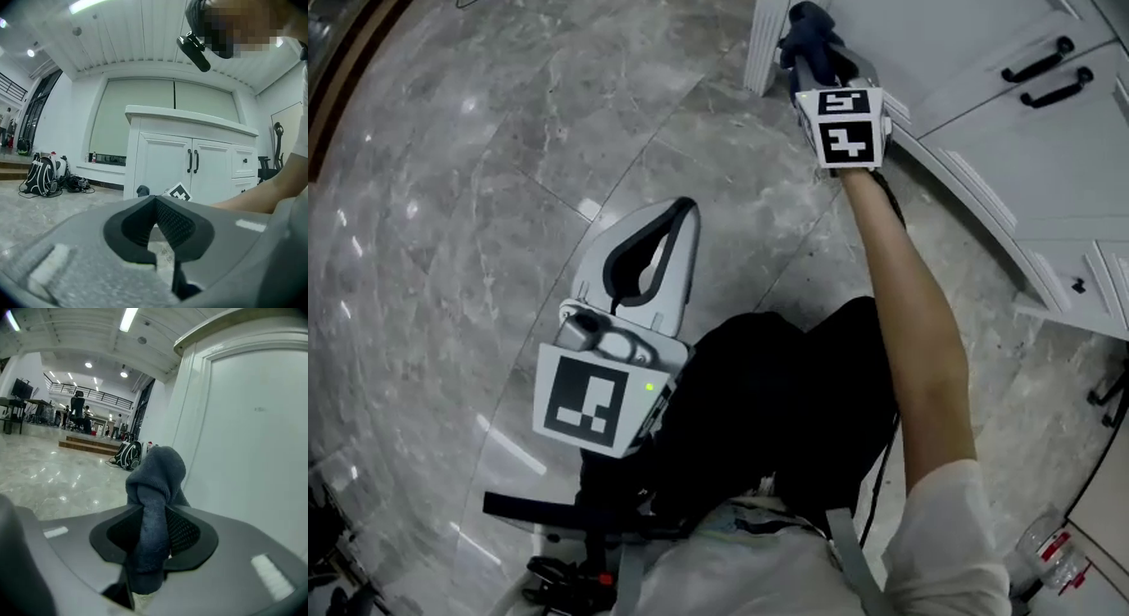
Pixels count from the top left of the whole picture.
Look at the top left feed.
**Report the depth value at point (205, 110).**
5.7 ft

**depth of point (102, 120)**
5.6 ft

**From this vantage point, how far off is the doors at (191, 166)?**
1.4 ft

**Is the gap between the camera and point (210, 160) smaller than 2.2 ft? (Y/N)**
Y

